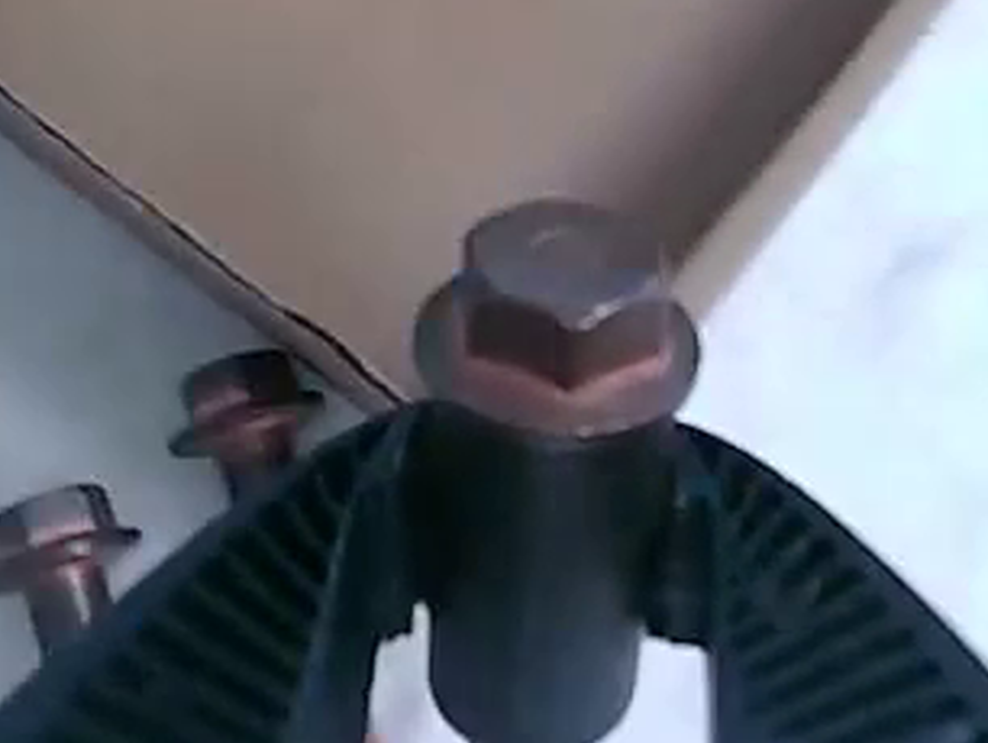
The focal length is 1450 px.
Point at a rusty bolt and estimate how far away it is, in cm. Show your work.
Location: (560, 331)
Edges: (457, 277), (697, 373)
Size in the image = √((697 - 457)² + (373 - 277)²) = 258 px
True size ≈ 2.0 cm
Depth = focal length · true size / size in the image = 1450 · 2.0 / 258 = 11.2 cm
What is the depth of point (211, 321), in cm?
20.6
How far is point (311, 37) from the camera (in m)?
0.221
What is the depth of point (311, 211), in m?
0.211
